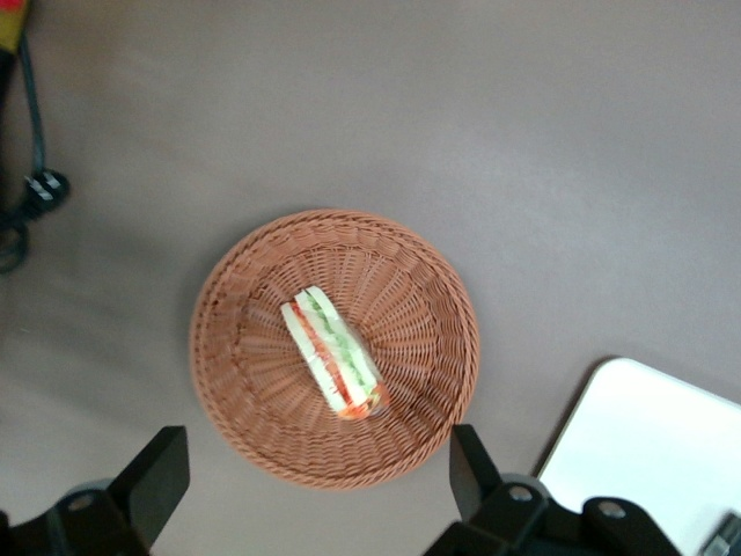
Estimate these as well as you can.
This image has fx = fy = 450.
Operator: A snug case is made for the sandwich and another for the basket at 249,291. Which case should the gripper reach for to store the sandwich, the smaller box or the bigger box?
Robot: the smaller box
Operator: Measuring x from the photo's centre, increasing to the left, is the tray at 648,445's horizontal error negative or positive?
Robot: negative
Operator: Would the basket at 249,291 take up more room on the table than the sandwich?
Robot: yes
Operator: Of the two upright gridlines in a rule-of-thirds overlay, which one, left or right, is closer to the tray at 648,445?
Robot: right
